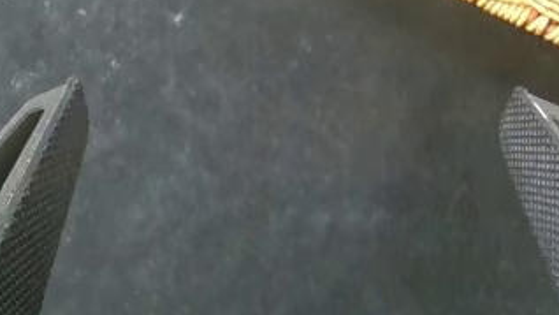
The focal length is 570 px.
For pixel (23, 182) and pixel (169, 247), whose distance to the camera is larger?
[A] pixel (169, 247)
[B] pixel (23, 182)
-> A
Distance from pixel (341, 271) to pixel (218, 21)?
[A] 0.12 m
[B] 0.20 m
-> A
Determine whether pixel (341, 271) is positioned farther from the camera than pixel (218, 21).
[A] Yes
[B] No
-> B
